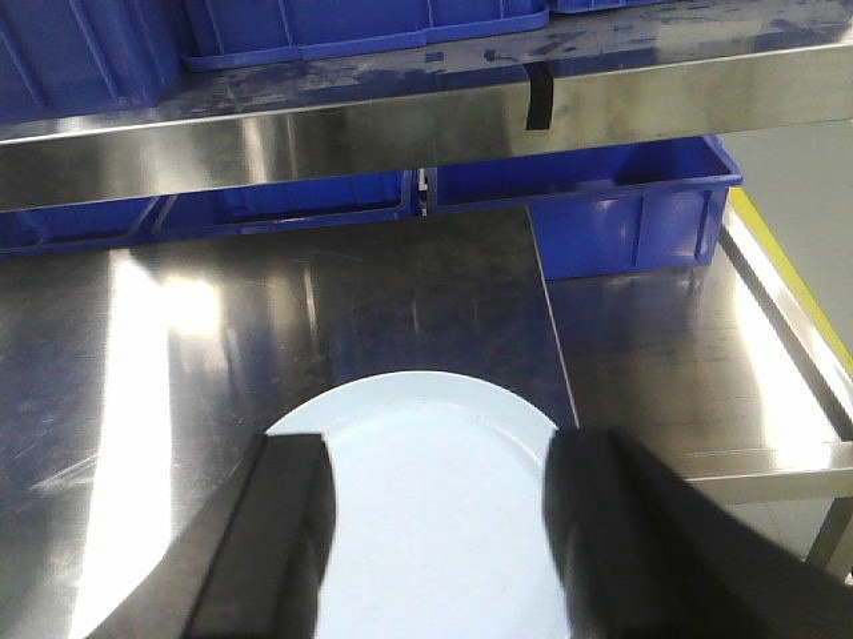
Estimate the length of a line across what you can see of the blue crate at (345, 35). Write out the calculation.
True size ~ 27.9 cm
Opposite edges: (195, 35), (487, 35)
Size in pixels = 487 - 195 = 292 px
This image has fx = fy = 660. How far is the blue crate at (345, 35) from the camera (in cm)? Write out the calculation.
Distance from the camera = focal length * true size / size in pixels = 660 * 27.9 / 292 = 63.1 cm
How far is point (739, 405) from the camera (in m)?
0.87
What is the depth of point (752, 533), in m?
0.08
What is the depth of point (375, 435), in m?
0.37
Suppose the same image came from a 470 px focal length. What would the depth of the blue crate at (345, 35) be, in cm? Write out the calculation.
Distance from the camera = focal length * true size / size in pixels = 470 * 27.9 / 292 = 44.9 cm
